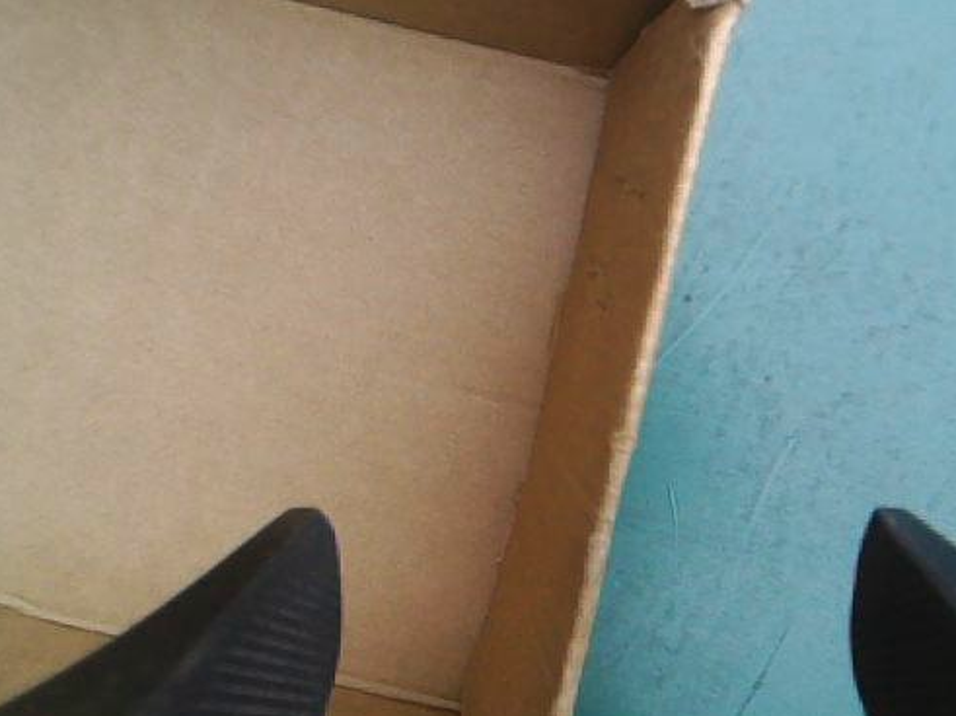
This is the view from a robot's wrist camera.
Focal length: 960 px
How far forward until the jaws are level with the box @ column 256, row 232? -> 0.151 m
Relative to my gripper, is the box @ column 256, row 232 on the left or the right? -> Left
